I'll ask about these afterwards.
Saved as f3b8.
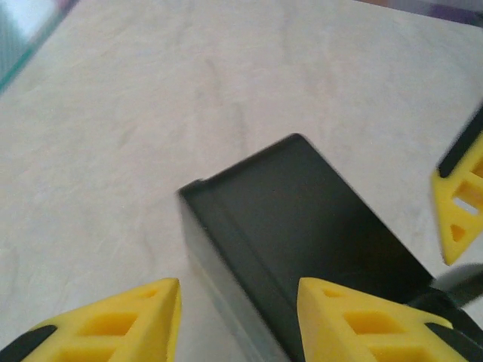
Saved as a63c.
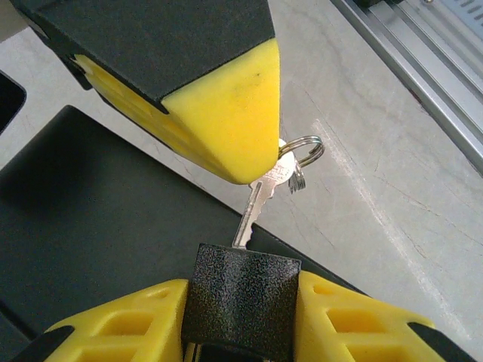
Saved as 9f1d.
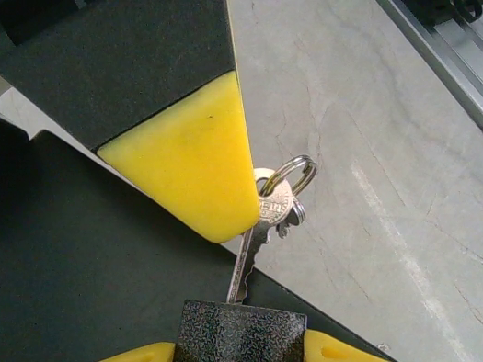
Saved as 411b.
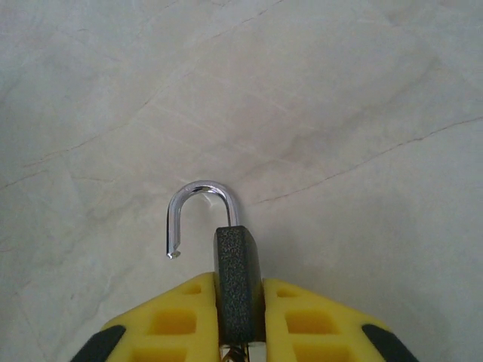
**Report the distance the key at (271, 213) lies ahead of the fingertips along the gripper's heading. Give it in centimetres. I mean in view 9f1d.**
About 2.7 centimeters.

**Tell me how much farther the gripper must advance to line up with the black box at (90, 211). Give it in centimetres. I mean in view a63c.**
About 2.6 centimeters.

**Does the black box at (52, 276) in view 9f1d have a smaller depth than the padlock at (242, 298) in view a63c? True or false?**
False.

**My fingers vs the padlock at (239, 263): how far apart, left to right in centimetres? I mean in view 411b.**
0.1 centimeters left.

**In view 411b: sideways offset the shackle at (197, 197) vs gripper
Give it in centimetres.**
1.8 centimeters left.

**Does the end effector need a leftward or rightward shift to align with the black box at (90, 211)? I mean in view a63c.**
Left.

